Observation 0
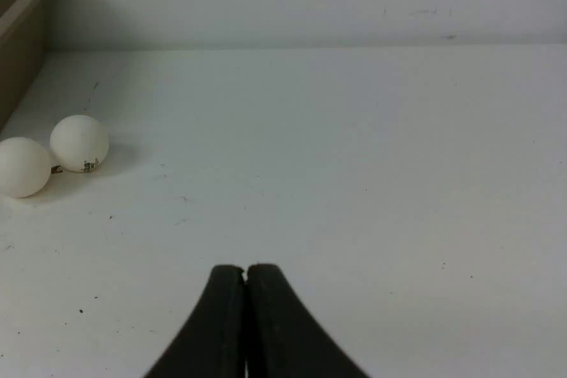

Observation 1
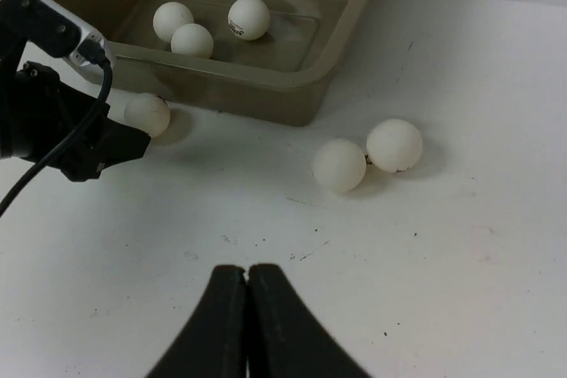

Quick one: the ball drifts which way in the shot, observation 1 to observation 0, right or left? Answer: left
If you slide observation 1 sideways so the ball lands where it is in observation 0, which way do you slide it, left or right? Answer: left
